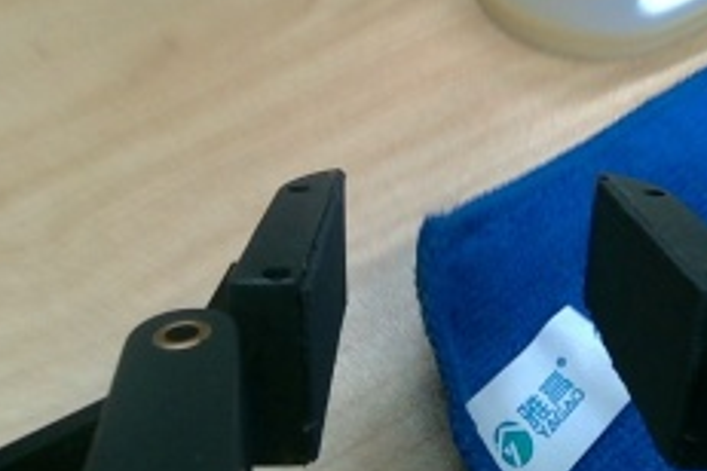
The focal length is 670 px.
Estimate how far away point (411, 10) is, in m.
0.191
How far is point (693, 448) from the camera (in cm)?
7.6
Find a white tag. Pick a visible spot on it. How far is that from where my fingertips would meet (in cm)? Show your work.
Where the fingertips would meet: pixel (461, 234), depth ≈ 11.4 cm
White tag: pixel (549, 402), depth ≈ 12.5 cm
Ahead = object depth - fingertip depth = 12.5 - 11.4 = 1.1 cm
Right of the fingertips ≈ 1.8 cm
Down from the fingertips ≈ 3.2 cm
Total distance = √(ahead² + right² + down²) = √(1.1² + 1.8² + 3.2²) = 3.8 cm
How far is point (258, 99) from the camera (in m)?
0.174
